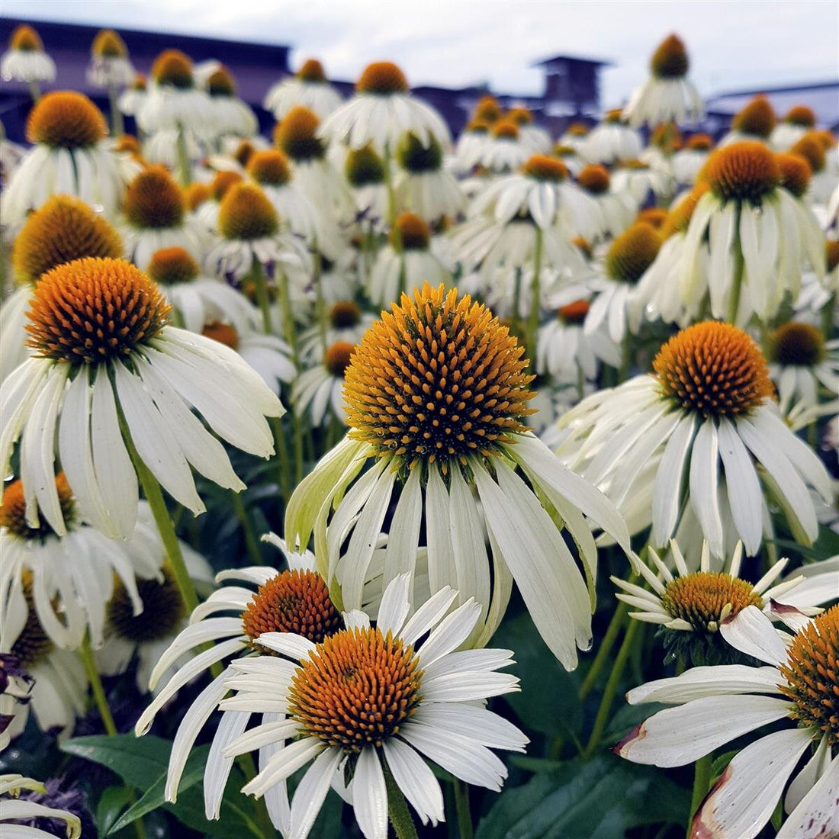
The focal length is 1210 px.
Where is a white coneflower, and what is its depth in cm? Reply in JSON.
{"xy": [450, 463], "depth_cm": 24.2}
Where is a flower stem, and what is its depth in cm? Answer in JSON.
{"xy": [612, 689], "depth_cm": 28.6}
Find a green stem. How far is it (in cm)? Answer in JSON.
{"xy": [162, 519], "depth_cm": 26.8}
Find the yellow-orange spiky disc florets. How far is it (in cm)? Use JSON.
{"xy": [436, 380], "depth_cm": 24.3}
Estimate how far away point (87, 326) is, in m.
0.267
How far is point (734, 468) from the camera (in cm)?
28.8
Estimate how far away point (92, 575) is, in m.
0.317
